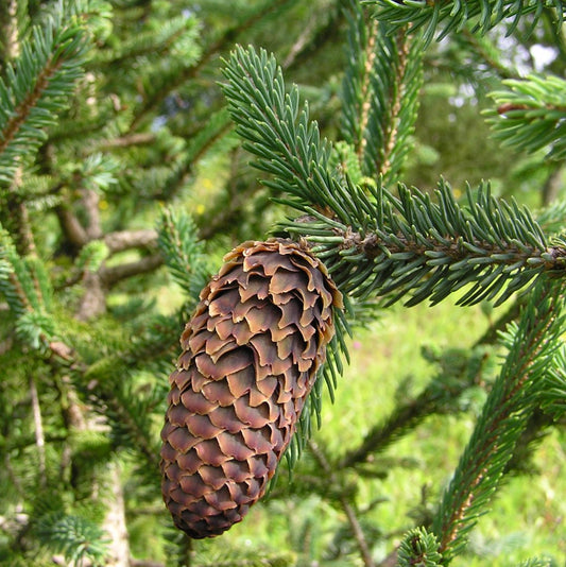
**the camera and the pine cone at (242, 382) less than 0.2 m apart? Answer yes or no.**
No

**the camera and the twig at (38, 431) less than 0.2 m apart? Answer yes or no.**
No

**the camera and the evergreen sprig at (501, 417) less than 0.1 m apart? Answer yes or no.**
No

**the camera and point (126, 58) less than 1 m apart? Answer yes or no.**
Yes

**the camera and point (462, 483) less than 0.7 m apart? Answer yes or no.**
Yes

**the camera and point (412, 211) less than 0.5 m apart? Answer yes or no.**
Yes

